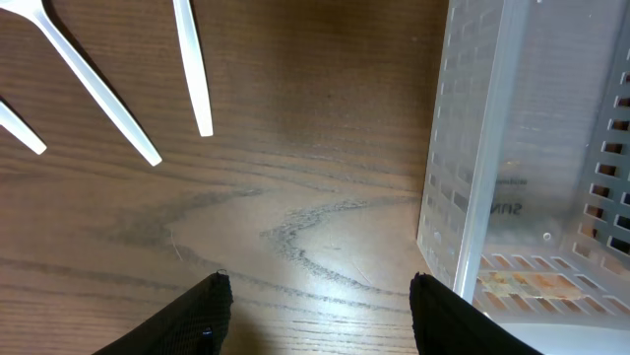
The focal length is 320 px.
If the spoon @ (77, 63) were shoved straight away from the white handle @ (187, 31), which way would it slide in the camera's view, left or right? left
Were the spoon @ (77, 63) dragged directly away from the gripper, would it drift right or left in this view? left
